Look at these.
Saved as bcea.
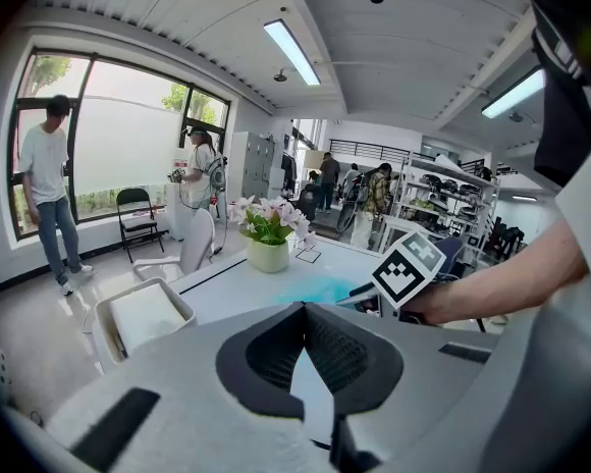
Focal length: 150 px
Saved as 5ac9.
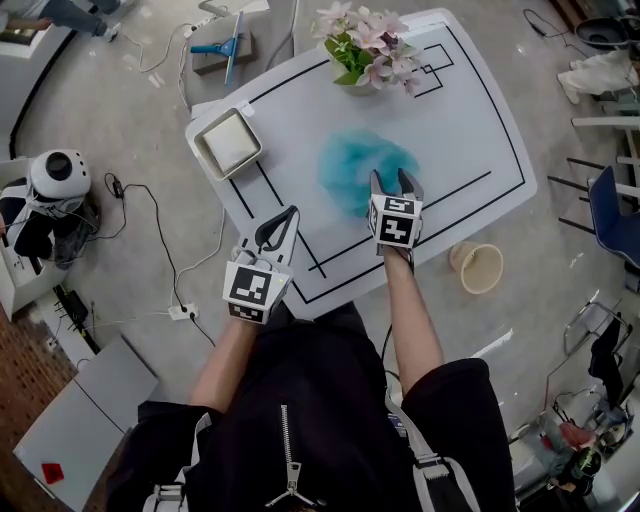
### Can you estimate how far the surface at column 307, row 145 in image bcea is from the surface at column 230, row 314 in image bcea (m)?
5.445 m

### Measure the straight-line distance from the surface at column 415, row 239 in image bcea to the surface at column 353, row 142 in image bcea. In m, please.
5.639 m

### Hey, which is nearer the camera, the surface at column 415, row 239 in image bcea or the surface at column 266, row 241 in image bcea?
the surface at column 415, row 239 in image bcea

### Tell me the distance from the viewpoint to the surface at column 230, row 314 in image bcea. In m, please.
0.271 m

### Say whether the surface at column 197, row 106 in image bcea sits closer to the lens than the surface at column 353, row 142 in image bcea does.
yes

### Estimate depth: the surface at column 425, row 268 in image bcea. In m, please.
0.146 m

